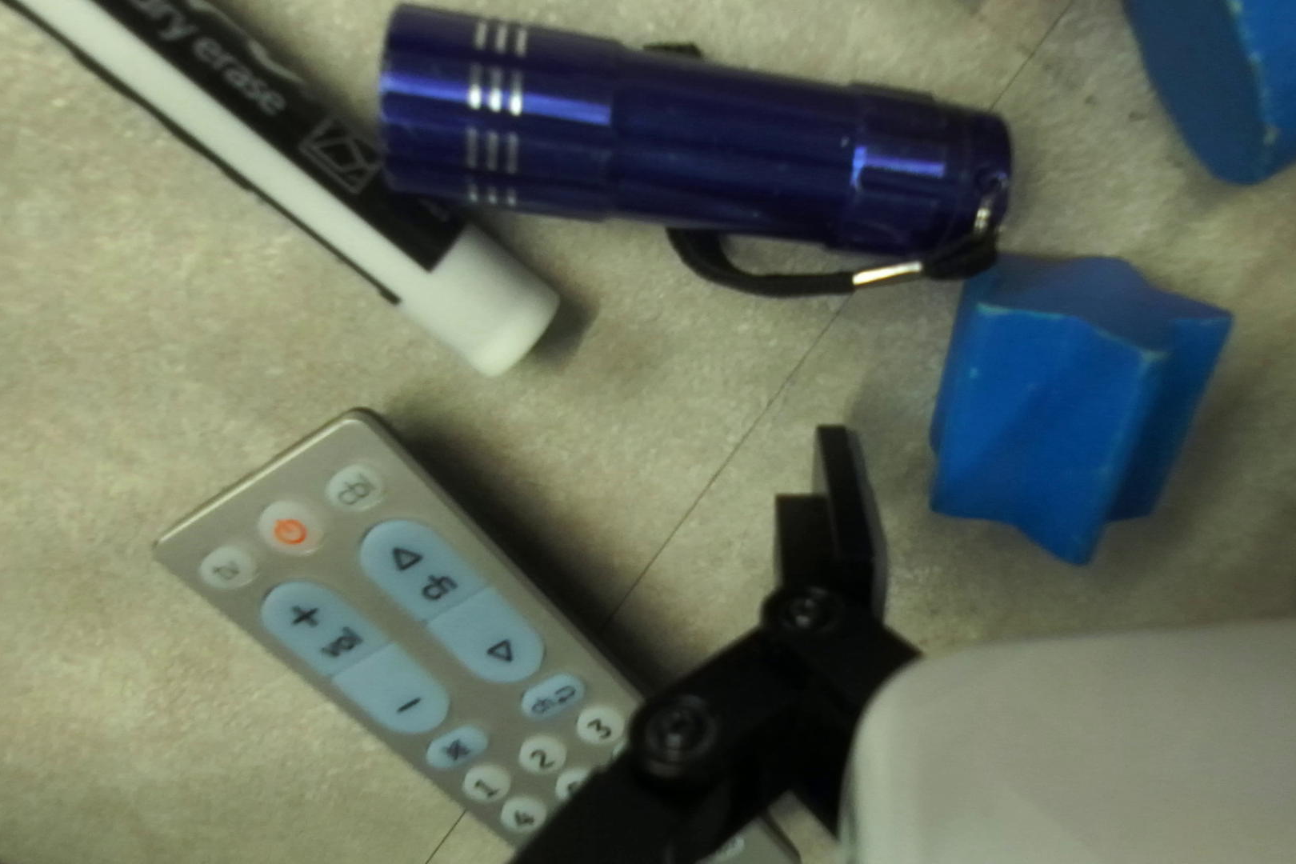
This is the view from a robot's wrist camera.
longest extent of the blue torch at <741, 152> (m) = 0.085
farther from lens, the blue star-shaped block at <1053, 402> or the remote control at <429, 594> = remote control
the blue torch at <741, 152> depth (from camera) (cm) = 11.7
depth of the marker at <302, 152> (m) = 0.117
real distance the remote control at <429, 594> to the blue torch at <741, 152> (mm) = 95
